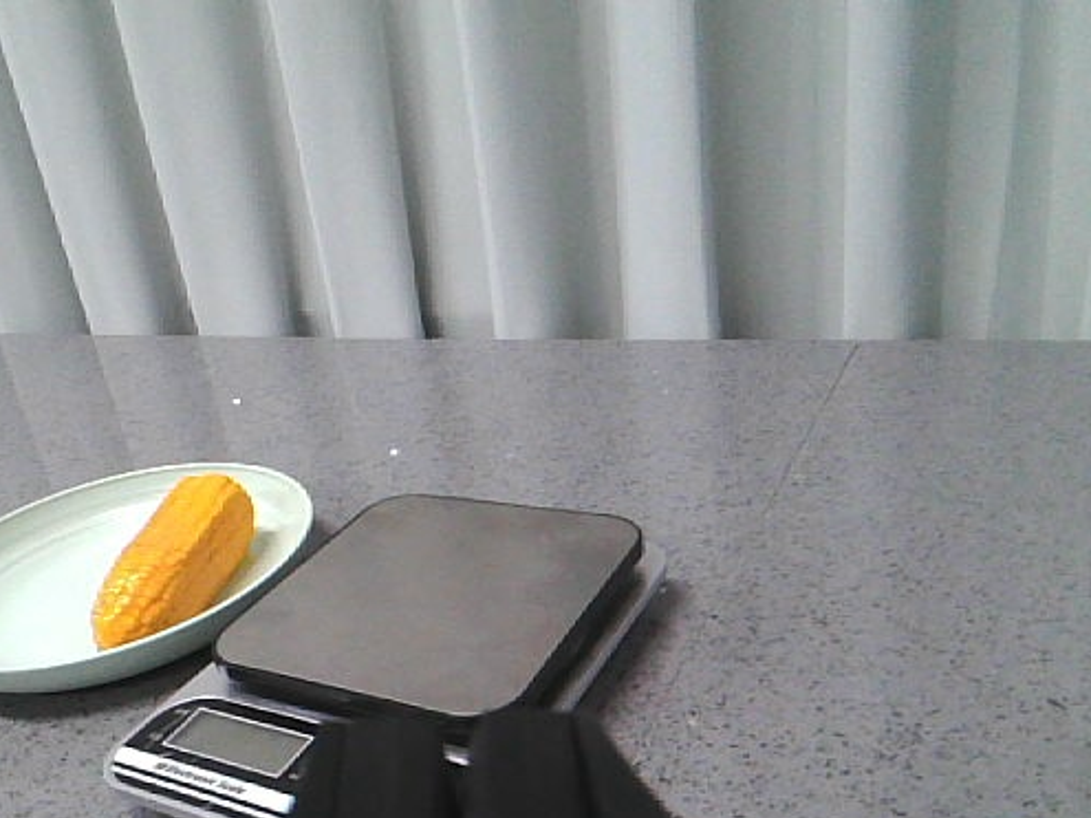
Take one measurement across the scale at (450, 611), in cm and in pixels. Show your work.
Actual size ≈ 22.6 cm
Opposite edges: (111, 784), (636, 527)
Size in the image = √((636 − 111)² + (784 − 527)²) = 585 px
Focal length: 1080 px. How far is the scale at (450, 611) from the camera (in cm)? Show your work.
Depth = focal length × actual size ÷ size in the image = 1080 × 22.6 ÷ 585 = 41.7 cm
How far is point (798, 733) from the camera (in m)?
0.379
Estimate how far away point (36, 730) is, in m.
0.454
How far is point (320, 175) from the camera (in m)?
0.822
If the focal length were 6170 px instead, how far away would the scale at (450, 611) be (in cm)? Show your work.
Depth = focal length × actual size ÷ size in the image = 6170 × 22.6 ÷ 585 = 238.4 cm
